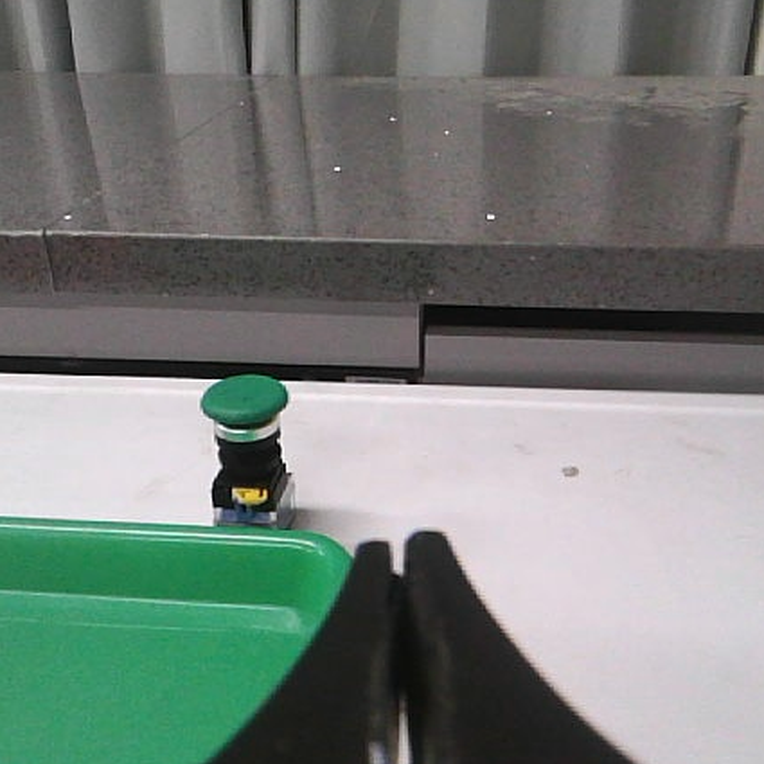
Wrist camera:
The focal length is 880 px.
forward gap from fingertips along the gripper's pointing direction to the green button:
9.9 in
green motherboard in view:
NO
